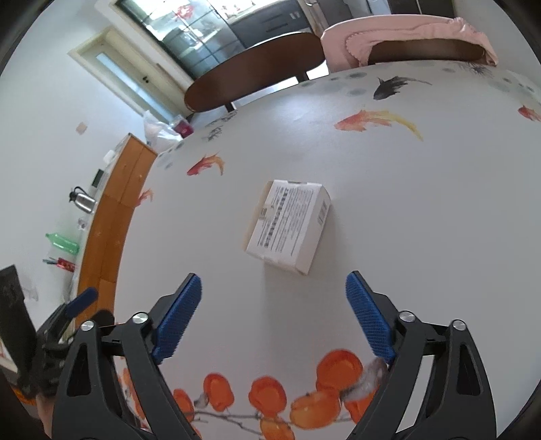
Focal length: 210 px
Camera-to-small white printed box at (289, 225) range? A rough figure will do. 22 centimetres
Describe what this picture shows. A gripper with two dark pads reaches over a pale table decorated with fish and orange-red shapes, where a small box with printed text sits, with brown-backed chairs around the edge.
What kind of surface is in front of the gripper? A pale tabletop with painted-looking decorations
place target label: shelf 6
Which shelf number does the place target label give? The label gives shelf 6.
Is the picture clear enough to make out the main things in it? Yes, the main things are easy to make out, though small print is not readable.
